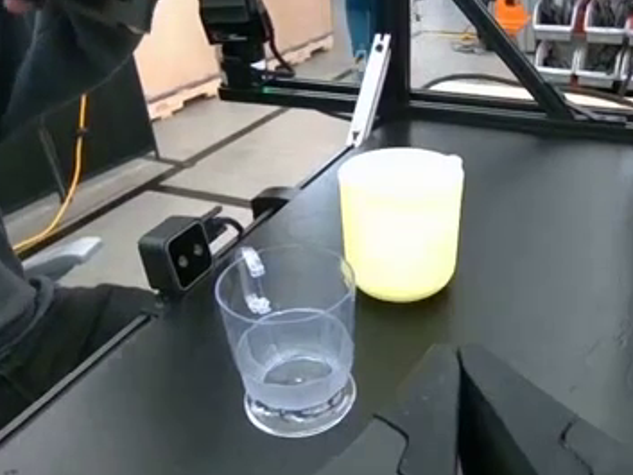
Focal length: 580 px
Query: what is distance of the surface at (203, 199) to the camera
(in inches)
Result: Roughly 99.8in
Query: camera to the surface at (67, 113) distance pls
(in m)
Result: Roughly 2.578m
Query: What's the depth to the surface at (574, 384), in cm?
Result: Roughly 33.2cm
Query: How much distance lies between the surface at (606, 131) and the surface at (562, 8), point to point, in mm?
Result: Roughly 1841mm
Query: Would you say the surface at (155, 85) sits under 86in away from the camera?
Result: No
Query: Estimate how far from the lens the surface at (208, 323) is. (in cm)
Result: Roughly 42.2cm
